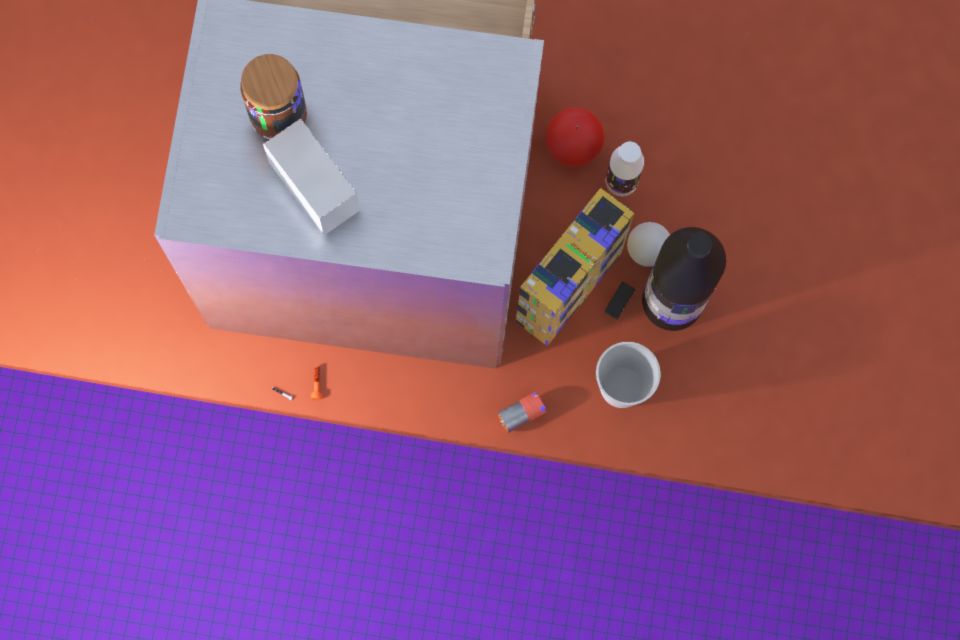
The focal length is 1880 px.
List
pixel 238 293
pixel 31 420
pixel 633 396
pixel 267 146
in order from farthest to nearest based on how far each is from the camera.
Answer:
pixel 31 420 > pixel 633 396 > pixel 238 293 > pixel 267 146

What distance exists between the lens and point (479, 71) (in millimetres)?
2251

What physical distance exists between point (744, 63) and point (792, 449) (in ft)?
1.889

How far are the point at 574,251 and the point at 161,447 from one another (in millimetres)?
1082

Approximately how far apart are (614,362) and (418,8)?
58.9 cm

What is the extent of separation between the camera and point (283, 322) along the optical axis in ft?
8.391

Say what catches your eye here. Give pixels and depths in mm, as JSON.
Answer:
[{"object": "jar", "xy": [272, 94], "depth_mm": 2116}]

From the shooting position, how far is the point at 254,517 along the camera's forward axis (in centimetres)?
324.2

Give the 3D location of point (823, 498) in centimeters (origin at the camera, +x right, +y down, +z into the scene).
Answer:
(47.9, 24.9, 262.6)

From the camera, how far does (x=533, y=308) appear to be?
8.298 ft

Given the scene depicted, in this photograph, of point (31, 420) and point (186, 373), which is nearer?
point (186, 373)

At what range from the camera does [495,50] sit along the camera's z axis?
2257 millimetres

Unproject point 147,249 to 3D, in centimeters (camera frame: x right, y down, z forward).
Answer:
(-47.6, -10.1, 269.4)

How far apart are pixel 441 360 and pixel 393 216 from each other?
1.592ft

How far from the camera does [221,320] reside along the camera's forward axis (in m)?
2.602

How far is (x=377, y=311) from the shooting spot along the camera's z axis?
2411 mm

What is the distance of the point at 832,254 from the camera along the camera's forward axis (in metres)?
2.705

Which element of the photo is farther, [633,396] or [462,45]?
[633,396]
